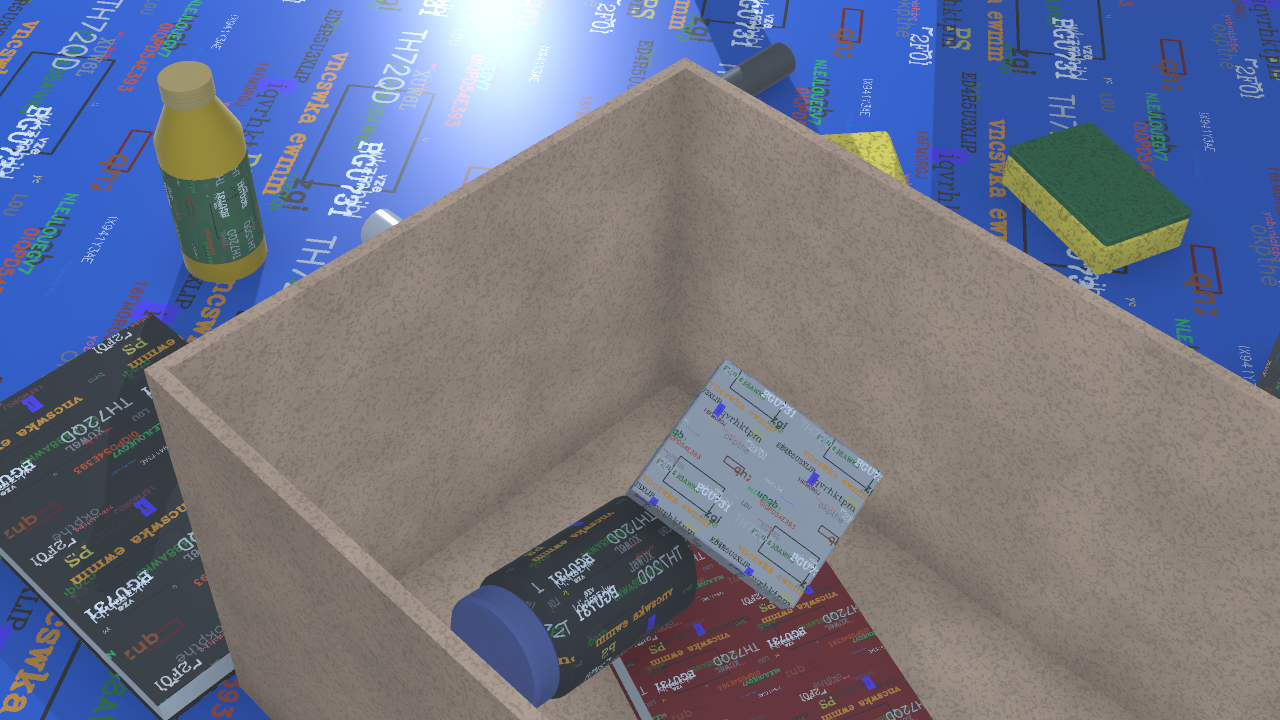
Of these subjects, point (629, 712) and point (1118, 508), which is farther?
point (629, 712)

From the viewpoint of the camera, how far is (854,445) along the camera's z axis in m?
0.797

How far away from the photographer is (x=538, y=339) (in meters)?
0.770

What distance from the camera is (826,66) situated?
1123mm

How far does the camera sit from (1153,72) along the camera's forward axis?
1124mm

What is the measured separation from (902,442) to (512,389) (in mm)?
195

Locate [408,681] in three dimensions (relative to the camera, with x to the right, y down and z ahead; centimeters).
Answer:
(-8.2, 11.5, 55.4)

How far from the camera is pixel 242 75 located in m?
1.104

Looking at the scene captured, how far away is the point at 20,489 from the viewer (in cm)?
81.1

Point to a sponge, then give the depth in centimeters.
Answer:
(1095, 197), 97.6 centimeters

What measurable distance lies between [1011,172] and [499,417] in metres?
0.420

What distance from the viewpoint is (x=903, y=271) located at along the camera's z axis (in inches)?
27.62

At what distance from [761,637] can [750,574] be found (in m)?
0.066

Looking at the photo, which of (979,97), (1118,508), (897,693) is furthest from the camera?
(979,97)

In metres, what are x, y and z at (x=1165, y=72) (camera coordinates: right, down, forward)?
(0.380, -0.208, 1.125)

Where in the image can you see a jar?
(578, 600)

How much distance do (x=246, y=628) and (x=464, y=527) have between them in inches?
6.10

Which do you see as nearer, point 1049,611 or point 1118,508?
point 1118,508

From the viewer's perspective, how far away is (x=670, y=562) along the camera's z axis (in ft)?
2.315
